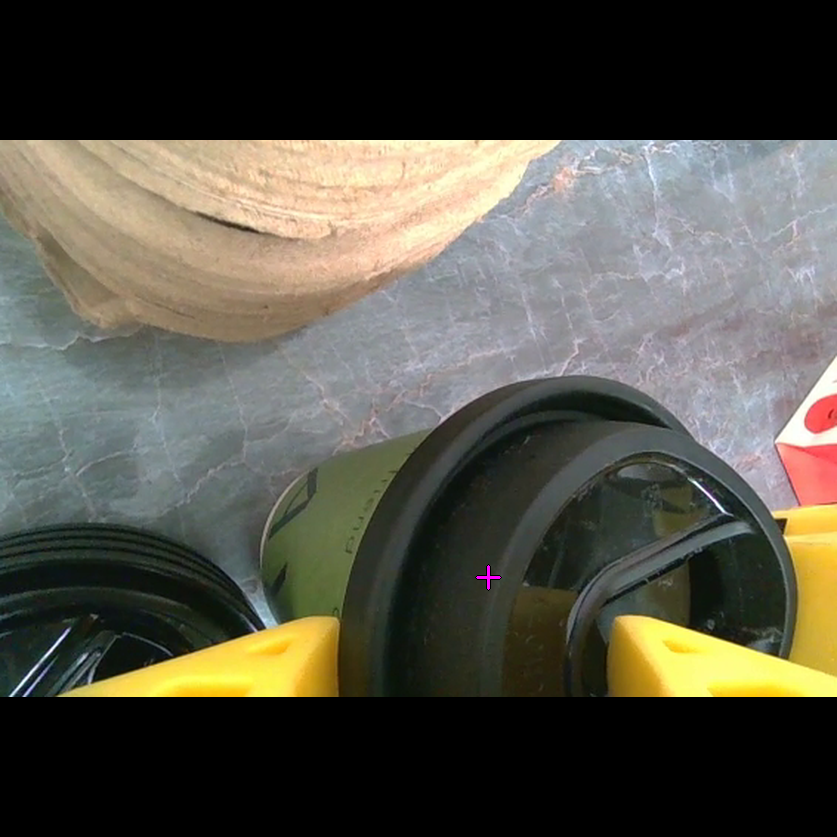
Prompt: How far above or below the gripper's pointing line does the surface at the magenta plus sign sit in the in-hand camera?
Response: 20 millimeters up

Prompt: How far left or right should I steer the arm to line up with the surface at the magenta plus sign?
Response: 2 millimeters right

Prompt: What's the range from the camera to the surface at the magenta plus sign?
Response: 78 millimeters

